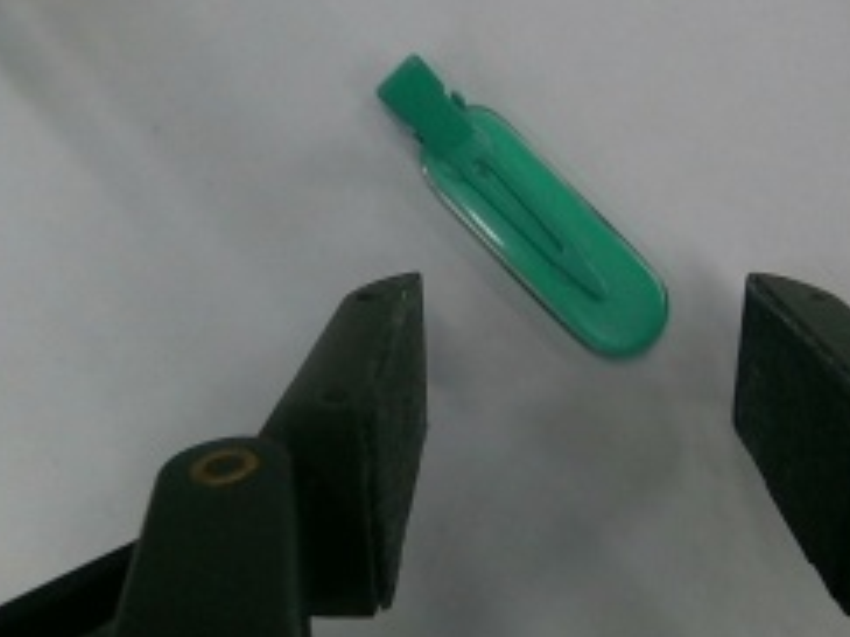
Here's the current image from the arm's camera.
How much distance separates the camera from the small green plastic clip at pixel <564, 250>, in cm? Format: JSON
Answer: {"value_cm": 11.1}
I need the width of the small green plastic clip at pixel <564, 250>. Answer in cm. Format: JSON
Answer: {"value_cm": 1.4}
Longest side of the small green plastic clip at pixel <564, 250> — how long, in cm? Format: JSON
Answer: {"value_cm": 5.2}
